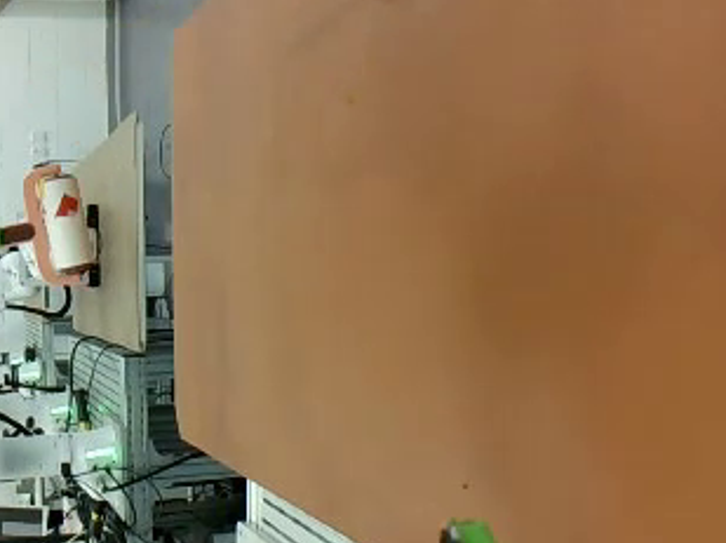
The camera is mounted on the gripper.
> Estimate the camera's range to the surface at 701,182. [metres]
0.399 metres
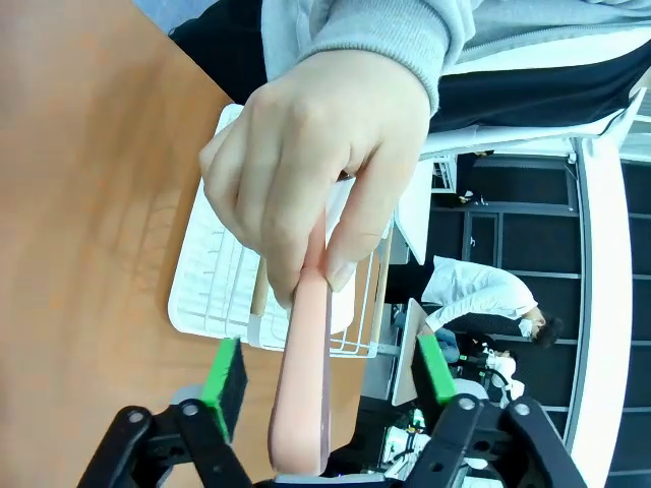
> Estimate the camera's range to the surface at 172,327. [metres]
0.414 metres
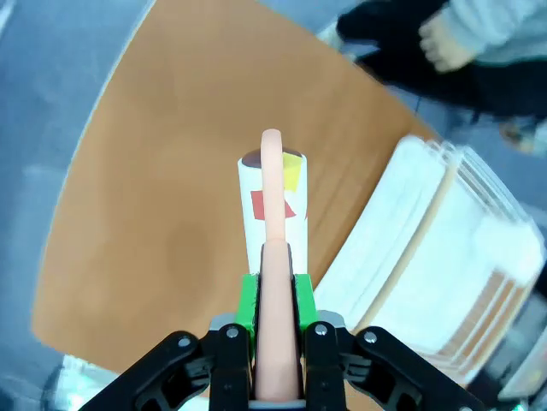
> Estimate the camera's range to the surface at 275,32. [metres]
0.359 metres
